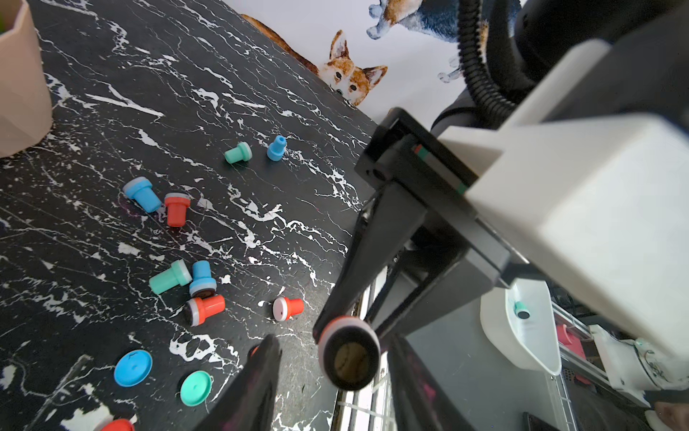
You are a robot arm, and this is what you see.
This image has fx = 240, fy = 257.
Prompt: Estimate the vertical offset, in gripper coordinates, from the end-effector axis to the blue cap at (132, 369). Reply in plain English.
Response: The up/down move of the end effector in its own frame that lines it up with the blue cap at (132, 369) is 13 centimeters down.

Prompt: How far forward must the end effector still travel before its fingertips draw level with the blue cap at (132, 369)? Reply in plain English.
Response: Along the gripper's pointing direction, the blue cap at (132, 369) lies ahead of the fingertips by 7 centimeters.

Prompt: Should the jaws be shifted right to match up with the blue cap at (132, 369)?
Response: nope

